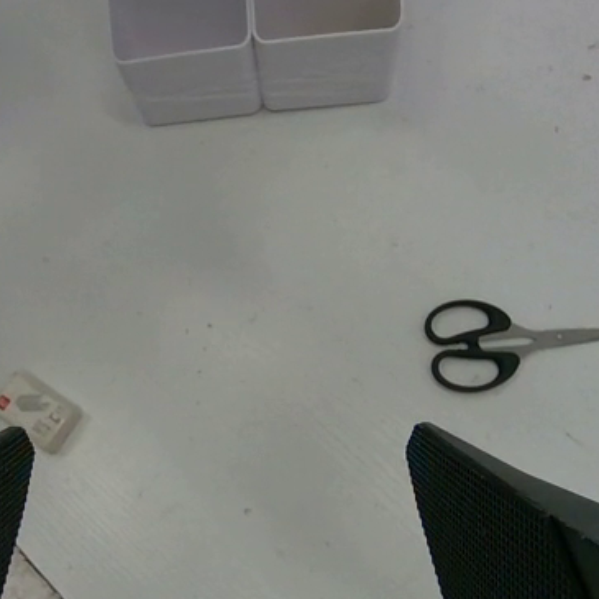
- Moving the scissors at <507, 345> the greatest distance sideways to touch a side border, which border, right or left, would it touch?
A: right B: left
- B
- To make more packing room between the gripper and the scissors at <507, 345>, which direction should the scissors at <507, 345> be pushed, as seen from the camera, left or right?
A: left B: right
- B
